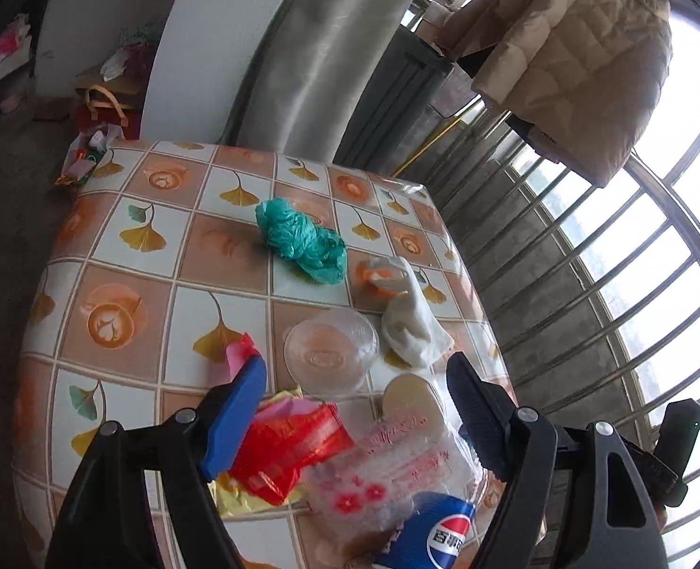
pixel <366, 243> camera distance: 41.6 centimeters
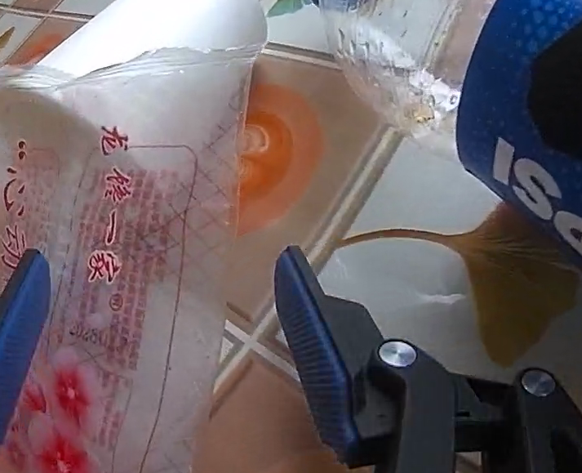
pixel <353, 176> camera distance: 15.4 centimeters
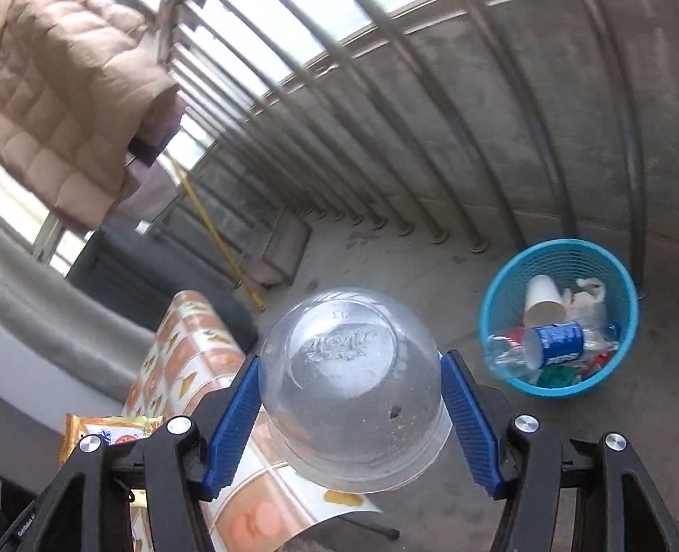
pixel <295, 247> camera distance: 145.1 centimeters
